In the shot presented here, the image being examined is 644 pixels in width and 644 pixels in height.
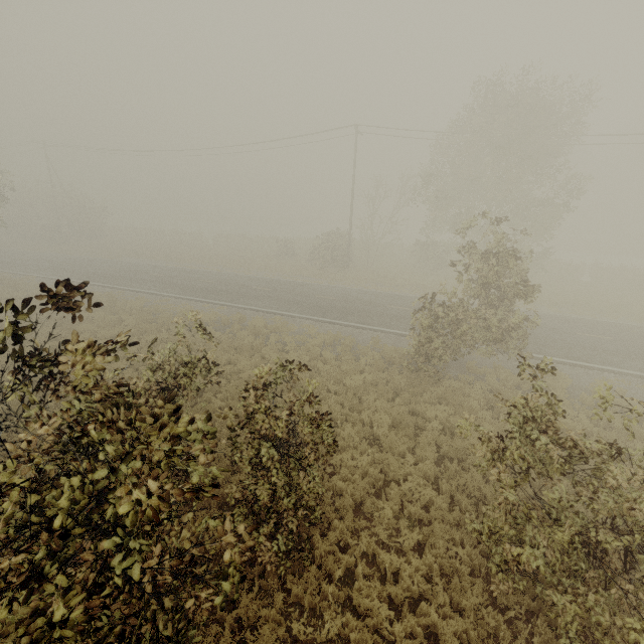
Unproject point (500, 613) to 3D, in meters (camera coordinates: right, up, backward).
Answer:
(3.23, -5.26, -5.82)

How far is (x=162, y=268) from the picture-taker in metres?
29.3

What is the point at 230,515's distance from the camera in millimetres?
4051

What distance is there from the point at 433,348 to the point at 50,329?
18.4 metres

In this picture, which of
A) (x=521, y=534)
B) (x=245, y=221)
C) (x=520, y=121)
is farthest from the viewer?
(x=245, y=221)

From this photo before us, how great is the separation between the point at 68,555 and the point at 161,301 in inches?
765

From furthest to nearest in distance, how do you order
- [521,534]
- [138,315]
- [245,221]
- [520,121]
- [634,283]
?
[245,221]
[634,283]
[520,121]
[138,315]
[521,534]

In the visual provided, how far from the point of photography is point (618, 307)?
21.0 m

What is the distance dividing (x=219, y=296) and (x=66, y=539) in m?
19.7

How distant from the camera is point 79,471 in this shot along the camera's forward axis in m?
2.88

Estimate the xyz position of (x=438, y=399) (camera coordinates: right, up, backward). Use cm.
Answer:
(417, -280, -1156)

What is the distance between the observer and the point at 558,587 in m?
4.91

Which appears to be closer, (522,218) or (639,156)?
(522,218)

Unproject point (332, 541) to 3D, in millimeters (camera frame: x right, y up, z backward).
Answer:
(219, -4553, -6668)

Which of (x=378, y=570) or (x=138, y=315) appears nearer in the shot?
(x=378, y=570)

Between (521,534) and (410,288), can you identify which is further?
(410,288)

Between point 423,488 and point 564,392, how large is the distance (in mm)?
7577

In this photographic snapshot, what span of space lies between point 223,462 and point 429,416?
20.7ft

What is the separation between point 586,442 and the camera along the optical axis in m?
4.89

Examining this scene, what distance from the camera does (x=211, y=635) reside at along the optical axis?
214 inches
